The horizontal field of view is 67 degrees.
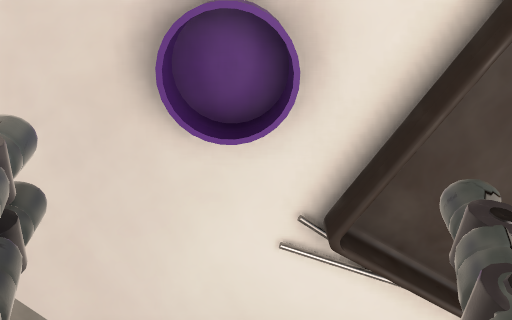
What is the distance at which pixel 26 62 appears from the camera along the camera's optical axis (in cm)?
26.8

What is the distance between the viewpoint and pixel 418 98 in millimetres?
282

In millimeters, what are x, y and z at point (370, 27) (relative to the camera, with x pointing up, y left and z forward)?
(90, -78, 261)

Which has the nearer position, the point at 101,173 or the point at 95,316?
the point at 101,173

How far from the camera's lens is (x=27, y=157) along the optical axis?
0.371 ft

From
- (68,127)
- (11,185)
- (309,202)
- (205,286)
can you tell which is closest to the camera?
(11,185)

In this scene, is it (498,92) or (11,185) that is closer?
(11,185)

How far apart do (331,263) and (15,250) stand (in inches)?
10.92

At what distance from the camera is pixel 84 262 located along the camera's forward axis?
1.124ft

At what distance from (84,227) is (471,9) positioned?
0.34 meters

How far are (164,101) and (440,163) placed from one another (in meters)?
0.21

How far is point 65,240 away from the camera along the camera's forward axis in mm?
332

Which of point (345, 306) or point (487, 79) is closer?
point (487, 79)

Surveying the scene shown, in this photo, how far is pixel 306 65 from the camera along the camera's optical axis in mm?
271

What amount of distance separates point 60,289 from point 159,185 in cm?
15.0

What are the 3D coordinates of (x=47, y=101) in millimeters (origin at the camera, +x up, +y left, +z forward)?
(43, 152, 280)

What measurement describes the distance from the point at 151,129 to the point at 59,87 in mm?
70

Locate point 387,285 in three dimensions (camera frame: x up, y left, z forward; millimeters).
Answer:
(-117, -122, 358)

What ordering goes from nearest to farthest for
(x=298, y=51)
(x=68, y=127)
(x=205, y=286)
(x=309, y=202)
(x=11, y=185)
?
1. (x=11, y=185)
2. (x=298, y=51)
3. (x=68, y=127)
4. (x=309, y=202)
5. (x=205, y=286)

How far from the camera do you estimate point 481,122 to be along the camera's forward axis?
286mm

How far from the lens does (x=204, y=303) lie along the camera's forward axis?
0.36 m

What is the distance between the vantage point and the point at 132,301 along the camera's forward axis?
1.190 ft

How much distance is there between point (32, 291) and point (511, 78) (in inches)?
17.12
